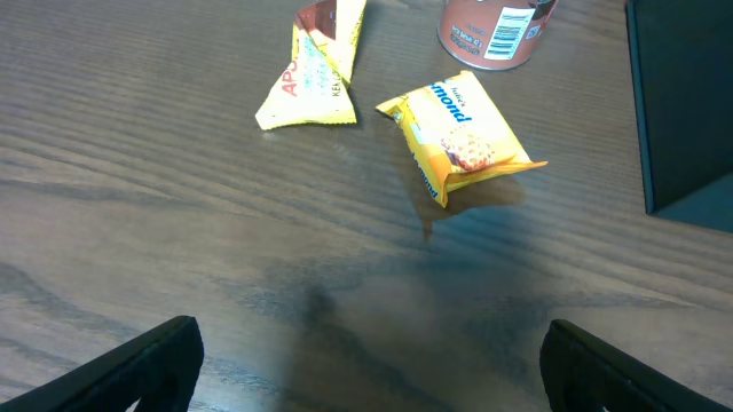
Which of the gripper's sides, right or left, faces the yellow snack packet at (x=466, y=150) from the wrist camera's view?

right

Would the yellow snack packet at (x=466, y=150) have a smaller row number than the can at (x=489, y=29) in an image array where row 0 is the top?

no

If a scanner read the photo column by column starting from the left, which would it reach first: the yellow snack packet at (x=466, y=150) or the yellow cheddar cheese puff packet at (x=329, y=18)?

the yellow cheddar cheese puff packet

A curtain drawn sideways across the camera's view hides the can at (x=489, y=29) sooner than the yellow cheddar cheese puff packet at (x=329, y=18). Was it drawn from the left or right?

right

